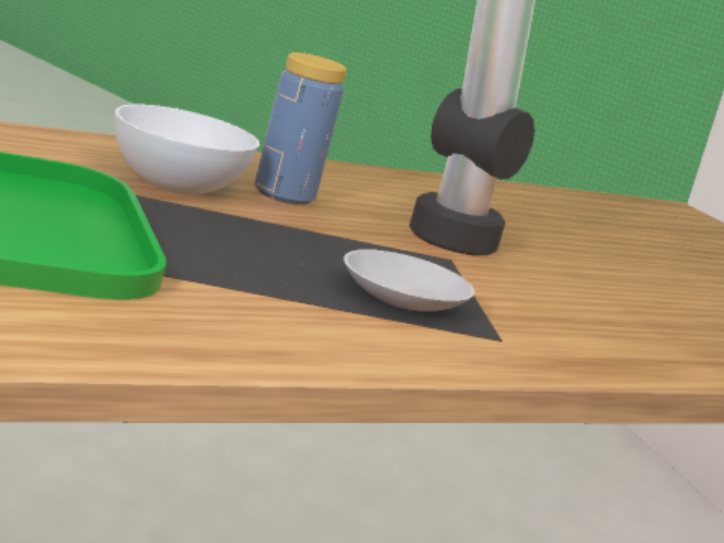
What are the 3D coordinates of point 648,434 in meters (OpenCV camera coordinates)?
(0.563, 0.319, 2.914)

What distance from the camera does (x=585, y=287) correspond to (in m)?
1.390

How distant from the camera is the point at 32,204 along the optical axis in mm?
1183

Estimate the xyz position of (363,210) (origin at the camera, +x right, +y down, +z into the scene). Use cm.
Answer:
(0.1, -5.9, 144.9)

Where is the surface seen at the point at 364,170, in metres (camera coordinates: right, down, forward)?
(0.003, -0.111, 1.619)

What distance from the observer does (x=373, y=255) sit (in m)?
1.239

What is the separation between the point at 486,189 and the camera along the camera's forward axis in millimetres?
1392

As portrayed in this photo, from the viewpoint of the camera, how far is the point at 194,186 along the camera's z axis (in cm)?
132.1

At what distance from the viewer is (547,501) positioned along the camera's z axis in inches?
99.94

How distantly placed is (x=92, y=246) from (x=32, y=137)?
0.311 meters

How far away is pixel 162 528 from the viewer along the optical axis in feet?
6.929

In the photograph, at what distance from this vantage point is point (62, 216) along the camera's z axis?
46.18 inches

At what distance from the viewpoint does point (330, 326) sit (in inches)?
43.36
